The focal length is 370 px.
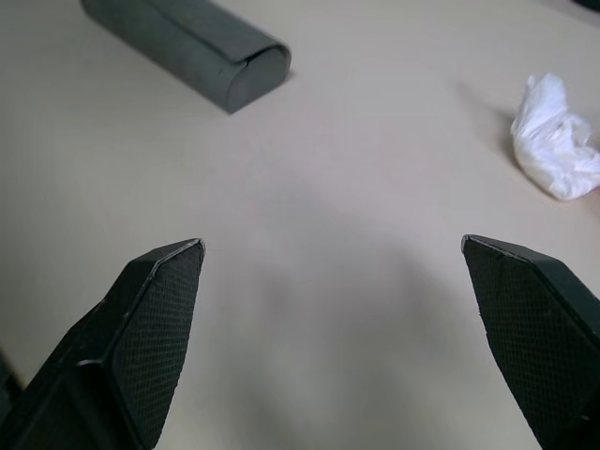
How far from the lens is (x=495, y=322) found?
0.271 feet

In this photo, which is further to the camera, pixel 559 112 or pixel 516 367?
pixel 559 112

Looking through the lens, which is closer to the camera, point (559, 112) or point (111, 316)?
point (111, 316)

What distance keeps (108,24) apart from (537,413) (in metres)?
0.316

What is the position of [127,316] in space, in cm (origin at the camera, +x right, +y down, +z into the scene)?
(-2.8, 1.5, 6.1)

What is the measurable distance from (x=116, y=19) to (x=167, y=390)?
0.267 metres

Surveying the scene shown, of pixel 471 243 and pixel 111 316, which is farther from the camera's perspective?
pixel 471 243

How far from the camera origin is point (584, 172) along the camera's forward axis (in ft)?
0.787

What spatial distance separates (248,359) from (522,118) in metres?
0.225

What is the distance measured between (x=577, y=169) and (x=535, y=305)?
0.744ft

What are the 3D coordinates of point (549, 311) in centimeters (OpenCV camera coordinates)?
(4.5, 1.6, 6.5)

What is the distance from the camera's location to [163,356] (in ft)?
0.236

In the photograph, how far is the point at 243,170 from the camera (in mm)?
207

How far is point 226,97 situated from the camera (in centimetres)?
22.7

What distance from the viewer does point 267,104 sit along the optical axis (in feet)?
0.807

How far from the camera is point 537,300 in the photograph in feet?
0.224

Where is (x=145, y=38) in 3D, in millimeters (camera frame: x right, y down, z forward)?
(-99, -122, 241)

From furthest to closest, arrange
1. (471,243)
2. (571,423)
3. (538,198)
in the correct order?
1. (538,198)
2. (471,243)
3. (571,423)

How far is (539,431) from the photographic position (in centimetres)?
6.7

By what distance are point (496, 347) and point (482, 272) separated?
1.7 centimetres

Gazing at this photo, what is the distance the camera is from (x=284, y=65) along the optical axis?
258mm

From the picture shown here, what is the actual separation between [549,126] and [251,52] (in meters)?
0.194

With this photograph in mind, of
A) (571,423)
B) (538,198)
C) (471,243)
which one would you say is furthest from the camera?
(538,198)
